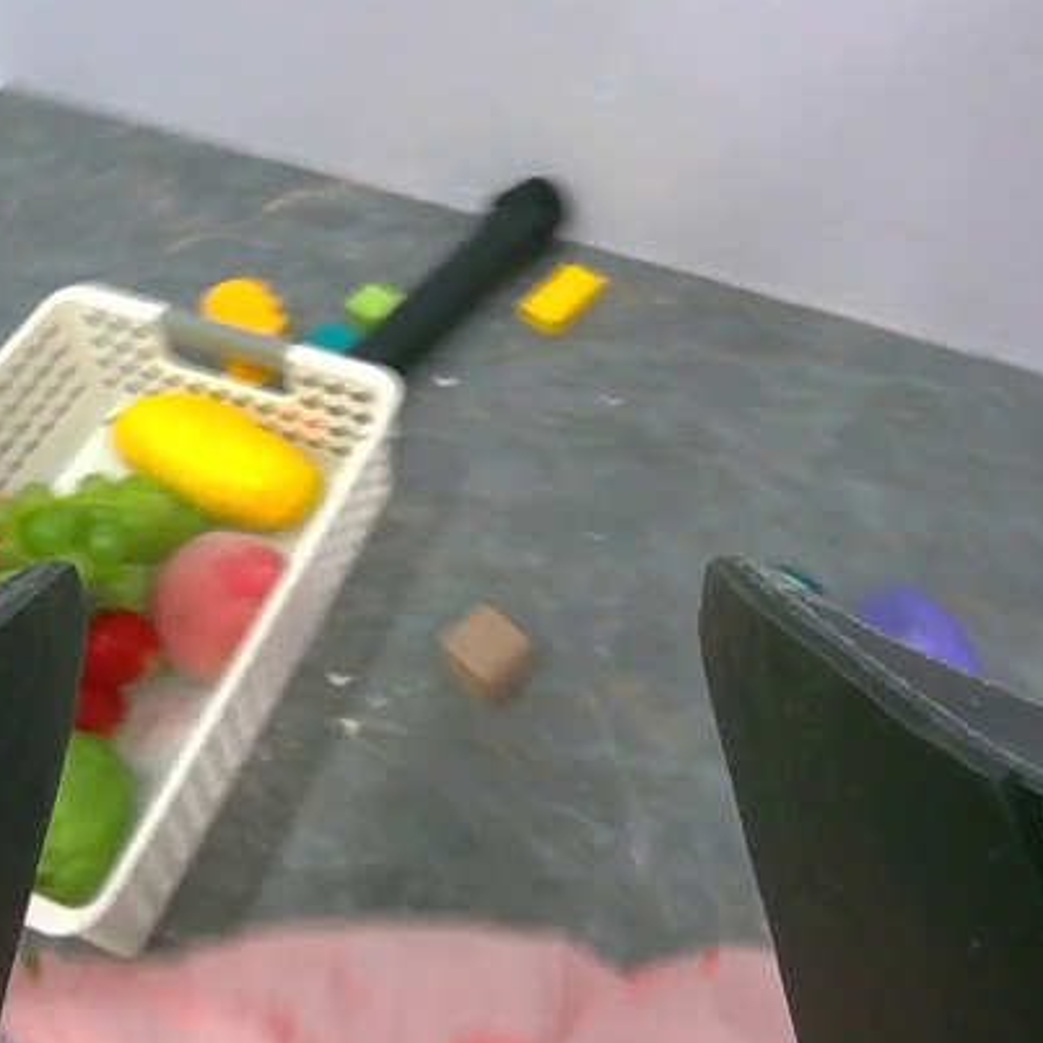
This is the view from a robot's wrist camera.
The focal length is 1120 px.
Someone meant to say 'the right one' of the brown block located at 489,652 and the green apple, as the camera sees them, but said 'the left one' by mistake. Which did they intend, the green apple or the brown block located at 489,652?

the brown block

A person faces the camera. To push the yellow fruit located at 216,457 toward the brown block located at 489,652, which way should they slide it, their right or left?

left

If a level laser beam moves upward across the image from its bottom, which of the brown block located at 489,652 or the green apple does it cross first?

the green apple

